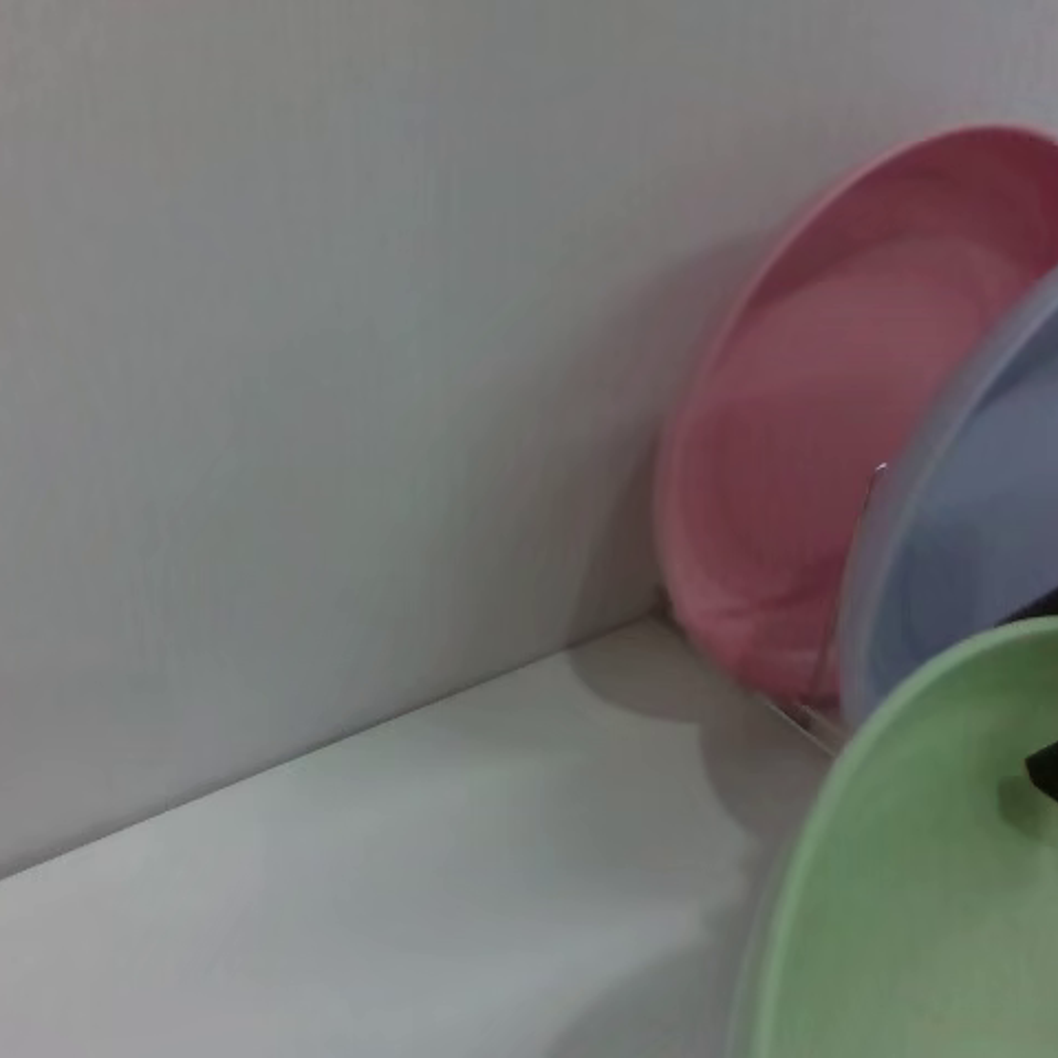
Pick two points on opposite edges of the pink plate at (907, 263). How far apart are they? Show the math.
Physical span ≈ 18.5 cm
Edges: (686, 630), (1008, 129)
Span in the image = √((1008 - 686)² + (630 - 129)²) = 596 px
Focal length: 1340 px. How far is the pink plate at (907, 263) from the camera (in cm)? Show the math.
Depth = focal length · physical span / span in the image = 1340 · 18.5 / 596 = 41.6 cm
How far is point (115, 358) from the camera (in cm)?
35.9
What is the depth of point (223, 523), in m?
0.407
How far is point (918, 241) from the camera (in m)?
0.449
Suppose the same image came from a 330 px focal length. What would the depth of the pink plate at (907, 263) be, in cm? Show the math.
Depth = focal length · physical span / span in the image = 330 · 18.5 / 596 = 10.2 cm
